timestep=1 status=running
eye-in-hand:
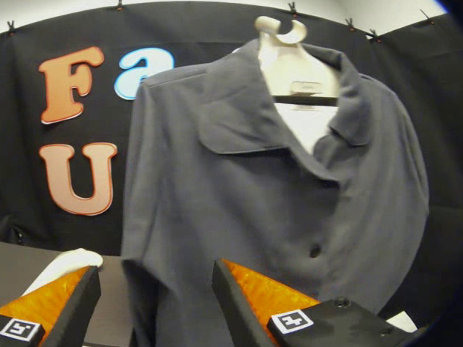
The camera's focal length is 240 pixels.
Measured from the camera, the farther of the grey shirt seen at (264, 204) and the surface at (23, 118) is the surface at (23, 118).
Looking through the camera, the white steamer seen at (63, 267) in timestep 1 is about 14.6 inches away.
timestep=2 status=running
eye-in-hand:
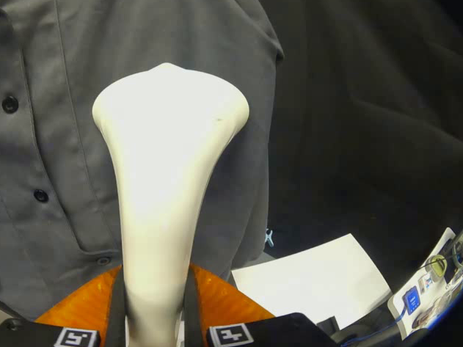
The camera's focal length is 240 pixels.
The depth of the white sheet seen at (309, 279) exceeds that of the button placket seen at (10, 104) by 25.6 inches.
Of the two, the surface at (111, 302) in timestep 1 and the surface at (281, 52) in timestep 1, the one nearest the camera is the surface at (281, 52) in timestep 1.
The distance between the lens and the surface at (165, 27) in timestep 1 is 27.9 inches.
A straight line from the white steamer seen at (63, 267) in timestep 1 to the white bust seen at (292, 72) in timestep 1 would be 22.8 inches long.
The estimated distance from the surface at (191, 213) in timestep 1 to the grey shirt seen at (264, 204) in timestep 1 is 3.1 inches.
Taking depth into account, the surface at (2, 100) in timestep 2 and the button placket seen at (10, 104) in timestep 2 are 0.4 inches apart.
